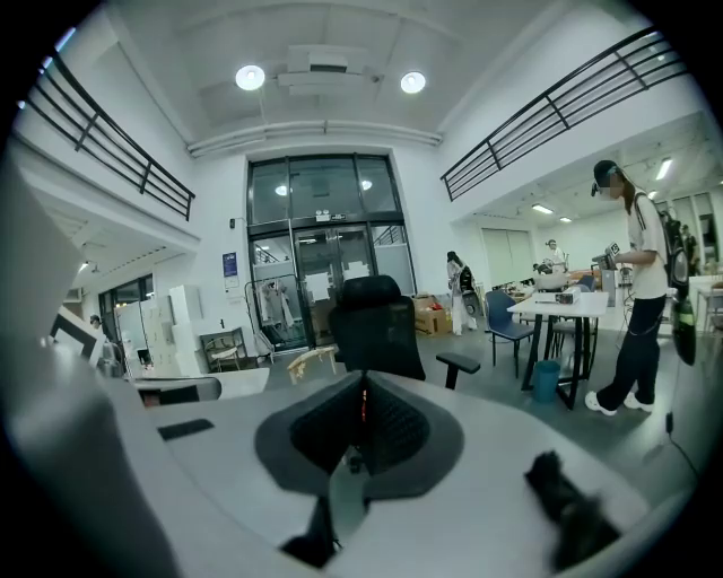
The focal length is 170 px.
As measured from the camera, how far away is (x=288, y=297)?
10.537ft

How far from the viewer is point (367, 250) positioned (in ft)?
11.98

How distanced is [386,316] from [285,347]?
3078 mm

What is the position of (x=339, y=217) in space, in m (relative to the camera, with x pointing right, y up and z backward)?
(-0.592, 1.532, -3.414)

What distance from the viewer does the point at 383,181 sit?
3854 mm

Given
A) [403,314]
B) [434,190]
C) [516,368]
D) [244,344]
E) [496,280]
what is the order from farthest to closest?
1. [496,280]
2. [434,190]
3. [244,344]
4. [516,368]
5. [403,314]

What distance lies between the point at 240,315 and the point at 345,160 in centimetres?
417.2

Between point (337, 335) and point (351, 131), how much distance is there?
4.49 meters

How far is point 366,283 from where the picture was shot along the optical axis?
963 mm

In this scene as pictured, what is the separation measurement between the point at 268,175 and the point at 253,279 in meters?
2.43

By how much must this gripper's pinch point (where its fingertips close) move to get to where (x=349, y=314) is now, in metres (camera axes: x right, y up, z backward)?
(-0.091, -0.083, -0.819)

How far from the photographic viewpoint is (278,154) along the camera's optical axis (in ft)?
9.93

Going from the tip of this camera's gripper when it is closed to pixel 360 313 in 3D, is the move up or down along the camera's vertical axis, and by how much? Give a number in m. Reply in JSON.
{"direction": "down", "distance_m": 0.079}

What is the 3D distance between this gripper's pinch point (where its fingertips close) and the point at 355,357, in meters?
0.82

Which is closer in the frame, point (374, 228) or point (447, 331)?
point (447, 331)

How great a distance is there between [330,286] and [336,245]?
864 mm

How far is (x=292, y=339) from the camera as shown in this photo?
3284mm

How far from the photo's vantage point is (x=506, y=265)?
14.482 ft

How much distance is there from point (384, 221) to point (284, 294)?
103.61 inches

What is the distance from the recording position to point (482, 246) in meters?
4.10

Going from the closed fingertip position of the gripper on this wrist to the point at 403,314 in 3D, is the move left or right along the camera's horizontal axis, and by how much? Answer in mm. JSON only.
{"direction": "right", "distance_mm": 221}

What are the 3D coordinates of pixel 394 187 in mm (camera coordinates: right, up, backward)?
(679, 2535, -3845)

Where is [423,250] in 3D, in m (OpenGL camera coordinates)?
(1.230, 0.879, -3.621)

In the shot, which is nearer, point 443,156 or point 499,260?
point 443,156

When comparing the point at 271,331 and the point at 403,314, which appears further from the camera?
the point at 271,331

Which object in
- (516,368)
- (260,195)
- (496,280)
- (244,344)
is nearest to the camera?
(516,368)

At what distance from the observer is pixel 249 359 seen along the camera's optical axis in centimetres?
268.4
